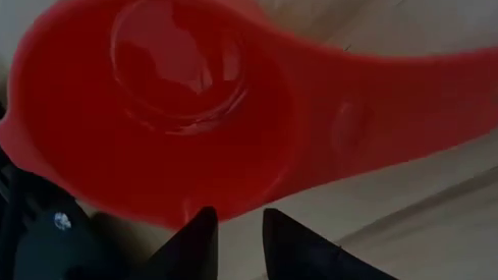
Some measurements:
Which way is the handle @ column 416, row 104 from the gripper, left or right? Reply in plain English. Relative to my fingers, the handle @ column 416, row 104 is on my right.
